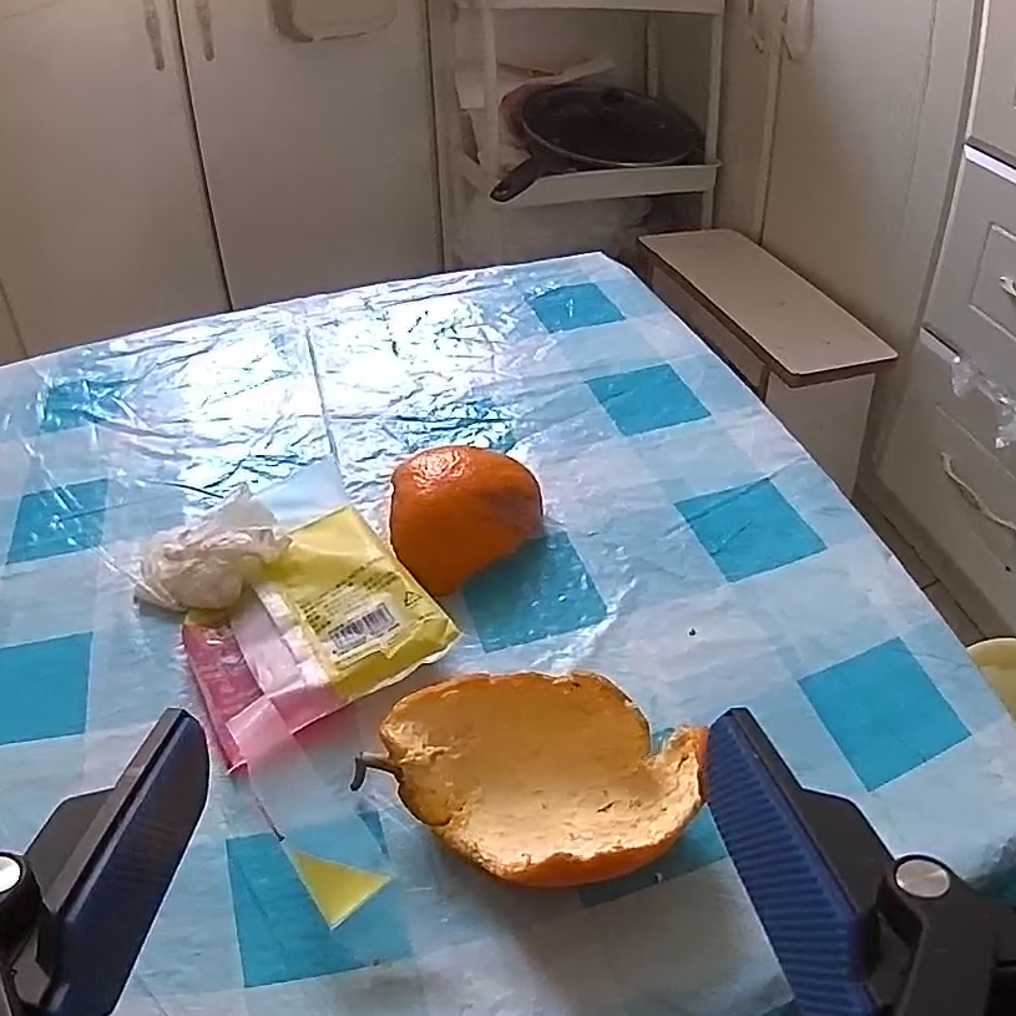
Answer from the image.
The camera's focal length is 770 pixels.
Where in the image can you see the low white stool? Format: JSON

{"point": [769, 319]}

Give a pixel on an open orange peel, and its distance along the optical axis in m. Format: JSON

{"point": [544, 805], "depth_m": 0.25}

